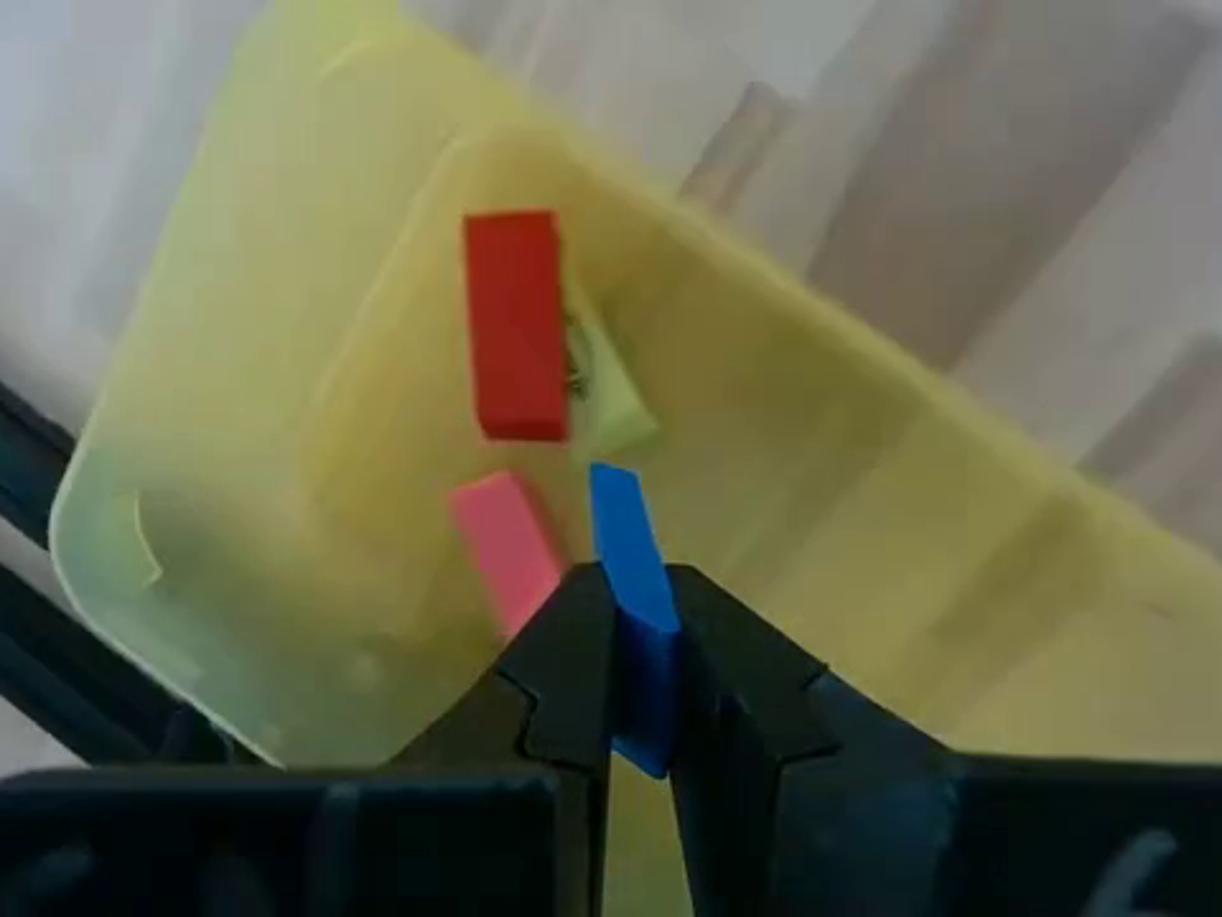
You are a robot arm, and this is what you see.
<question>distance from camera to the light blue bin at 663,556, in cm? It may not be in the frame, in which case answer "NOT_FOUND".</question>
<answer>NOT_FOUND</answer>
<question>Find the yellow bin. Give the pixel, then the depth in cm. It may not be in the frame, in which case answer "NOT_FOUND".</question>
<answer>232,434, 22.0cm</answer>
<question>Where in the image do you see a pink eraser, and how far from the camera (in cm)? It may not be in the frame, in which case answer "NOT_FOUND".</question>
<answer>505,546, 19.7cm</answer>
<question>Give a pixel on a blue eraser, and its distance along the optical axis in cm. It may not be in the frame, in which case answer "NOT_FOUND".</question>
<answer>630,574, 9.9cm</answer>
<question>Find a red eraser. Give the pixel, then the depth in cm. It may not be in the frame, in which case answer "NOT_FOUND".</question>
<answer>515,324, 17.6cm</answer>
